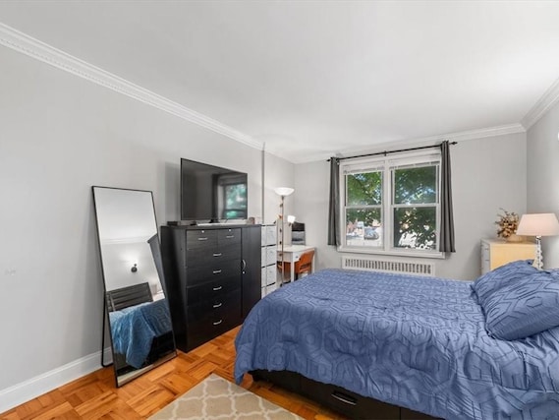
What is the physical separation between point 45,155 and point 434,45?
10.3 ft

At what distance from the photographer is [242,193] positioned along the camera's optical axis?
145 inches

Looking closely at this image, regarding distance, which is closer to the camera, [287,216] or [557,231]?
[557,231]

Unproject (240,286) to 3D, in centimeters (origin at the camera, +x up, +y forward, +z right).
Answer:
(-97, 329, -51)

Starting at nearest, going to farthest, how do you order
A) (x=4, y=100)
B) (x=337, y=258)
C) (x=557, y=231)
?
(x=4, y=100) → (x=557, y=231) → (x=337, y=258)

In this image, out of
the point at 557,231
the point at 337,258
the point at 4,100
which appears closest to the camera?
the point at 4,100

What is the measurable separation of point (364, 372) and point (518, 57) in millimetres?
2737

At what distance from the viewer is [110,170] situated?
2.40 metres

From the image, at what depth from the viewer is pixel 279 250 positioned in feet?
15.5

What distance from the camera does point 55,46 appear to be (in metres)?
1.95

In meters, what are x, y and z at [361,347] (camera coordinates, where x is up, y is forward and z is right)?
(-0.85, 1.66, 0.50)

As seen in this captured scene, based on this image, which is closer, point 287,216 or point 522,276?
point 522,276

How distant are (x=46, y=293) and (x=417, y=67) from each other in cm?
357

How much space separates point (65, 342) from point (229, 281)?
1.58 metres

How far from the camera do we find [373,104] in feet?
10.1

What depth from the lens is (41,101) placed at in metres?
1.97

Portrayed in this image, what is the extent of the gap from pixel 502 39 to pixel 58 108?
3.47 metres

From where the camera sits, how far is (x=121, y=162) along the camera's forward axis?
8.17 ft

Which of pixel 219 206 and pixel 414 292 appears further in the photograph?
pixel 219 206

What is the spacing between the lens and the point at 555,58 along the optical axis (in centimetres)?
230

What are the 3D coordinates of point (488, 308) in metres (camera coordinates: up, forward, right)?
(-0.64, 1.79, 1.36)

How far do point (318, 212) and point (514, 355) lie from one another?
4027mm

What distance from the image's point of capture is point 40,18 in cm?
166
